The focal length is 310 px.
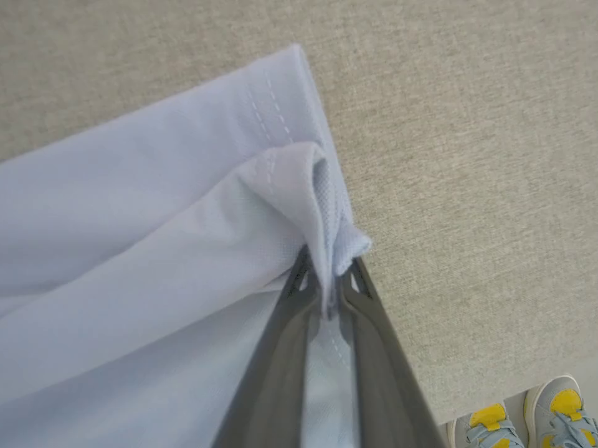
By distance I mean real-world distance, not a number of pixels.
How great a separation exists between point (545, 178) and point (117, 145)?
0.573 ft

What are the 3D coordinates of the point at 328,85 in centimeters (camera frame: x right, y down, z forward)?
(1.1, -5.2, 11.5)

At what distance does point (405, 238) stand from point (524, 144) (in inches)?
2.68

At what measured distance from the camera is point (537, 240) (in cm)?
13.3

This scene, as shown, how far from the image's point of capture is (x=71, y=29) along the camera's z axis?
0.338ft

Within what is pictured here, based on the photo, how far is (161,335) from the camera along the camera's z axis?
11.7cm

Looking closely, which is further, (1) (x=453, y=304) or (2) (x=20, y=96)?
(1) (x=453, y=304)

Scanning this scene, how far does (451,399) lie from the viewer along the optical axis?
0.139m

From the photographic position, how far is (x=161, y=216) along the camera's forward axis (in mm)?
113

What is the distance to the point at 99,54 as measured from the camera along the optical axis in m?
0.105

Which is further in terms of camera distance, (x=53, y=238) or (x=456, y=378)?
(x=456, y=378)

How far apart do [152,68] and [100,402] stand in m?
0.126

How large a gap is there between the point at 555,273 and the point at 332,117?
12.9 cm

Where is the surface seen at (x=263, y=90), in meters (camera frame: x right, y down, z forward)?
(-0.012, -0.047, 0.107)

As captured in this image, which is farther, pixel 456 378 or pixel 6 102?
pixel 456 378

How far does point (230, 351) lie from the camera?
0.118 metres

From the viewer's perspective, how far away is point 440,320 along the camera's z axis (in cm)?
13.3

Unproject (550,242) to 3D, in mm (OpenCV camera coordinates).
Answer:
(117, 9, 134)

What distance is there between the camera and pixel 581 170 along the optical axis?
0.132 meters

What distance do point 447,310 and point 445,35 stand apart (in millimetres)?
116
